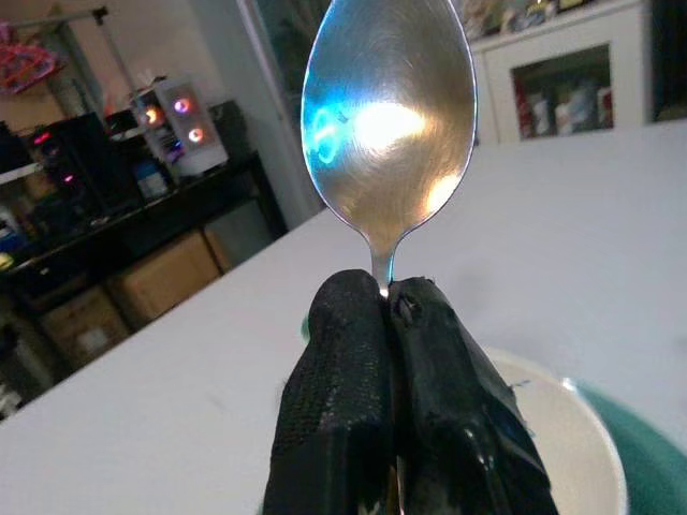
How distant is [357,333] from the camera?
72 mm

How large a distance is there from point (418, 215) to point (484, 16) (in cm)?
118.4

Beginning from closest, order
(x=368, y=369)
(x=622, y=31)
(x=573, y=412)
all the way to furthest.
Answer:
(x=368, y=369), (x=573, y=412), (x=622, y=31)

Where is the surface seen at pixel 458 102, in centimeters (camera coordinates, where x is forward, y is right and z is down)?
(10.6, 2.8, -3.8)

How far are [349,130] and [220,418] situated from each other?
0.353 meters

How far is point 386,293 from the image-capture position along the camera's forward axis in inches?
4.12

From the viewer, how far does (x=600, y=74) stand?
37.55 inches

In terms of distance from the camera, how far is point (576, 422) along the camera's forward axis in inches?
7.87

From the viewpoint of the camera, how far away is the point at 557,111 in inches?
41.34

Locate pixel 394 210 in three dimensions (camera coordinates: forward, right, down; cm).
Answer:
(11.2, 1.3, -1.2)

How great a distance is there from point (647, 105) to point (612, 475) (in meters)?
1.012

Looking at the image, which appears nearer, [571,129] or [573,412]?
[573,412]

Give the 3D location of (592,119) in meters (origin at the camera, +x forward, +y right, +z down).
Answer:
(1.014, 0.575, -0.327)

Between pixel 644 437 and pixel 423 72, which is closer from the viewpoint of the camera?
pixel 423 72

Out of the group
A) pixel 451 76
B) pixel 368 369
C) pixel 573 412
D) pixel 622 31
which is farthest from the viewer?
pixel 622 31

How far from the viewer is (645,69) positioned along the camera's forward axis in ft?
2.937

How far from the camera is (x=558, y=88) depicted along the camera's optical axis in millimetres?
1020

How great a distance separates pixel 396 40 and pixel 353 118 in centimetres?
2.1

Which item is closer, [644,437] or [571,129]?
[644,437]

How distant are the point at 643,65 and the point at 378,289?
1075 millimetres

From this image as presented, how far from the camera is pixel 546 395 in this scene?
22.1 centimetres

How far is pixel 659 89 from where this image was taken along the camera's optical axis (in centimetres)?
93.6
